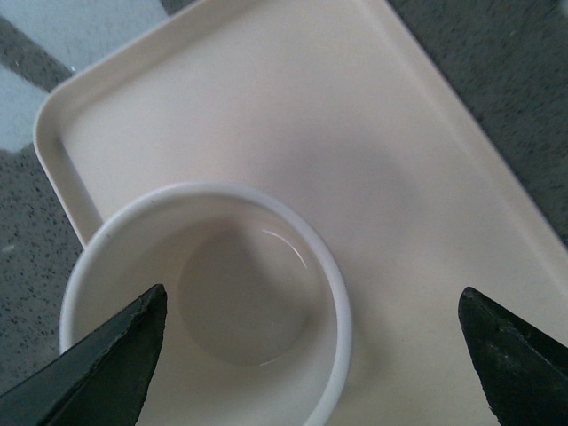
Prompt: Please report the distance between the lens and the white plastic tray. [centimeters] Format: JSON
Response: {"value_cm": 20.3}

